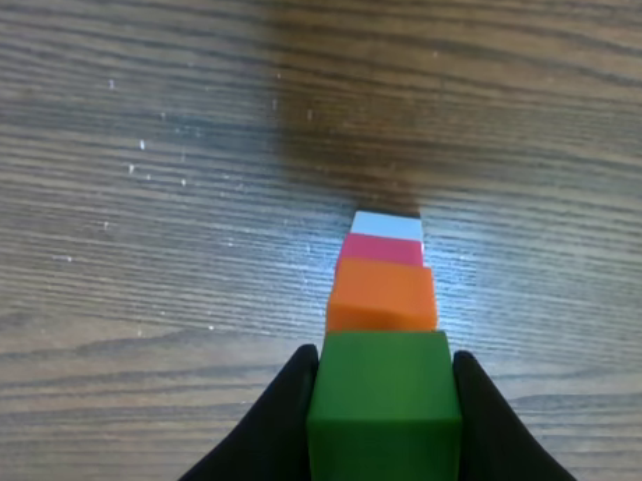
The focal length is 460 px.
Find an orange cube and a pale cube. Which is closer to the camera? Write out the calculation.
Orange cube: at (380, 299), depth ≈ 11.2 cm
Pale cube: at (387, 229), depth ≈ 16.2 cm
Compare the depths: 11.2 < 16.2
Closer to the camera: orange cube
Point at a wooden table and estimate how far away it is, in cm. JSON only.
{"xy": [106, 145], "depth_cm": 17.2}
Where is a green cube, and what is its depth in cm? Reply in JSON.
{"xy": [385, 406], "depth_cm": 7.5}
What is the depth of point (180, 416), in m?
0.215
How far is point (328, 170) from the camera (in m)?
0.172
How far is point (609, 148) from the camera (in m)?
0.166
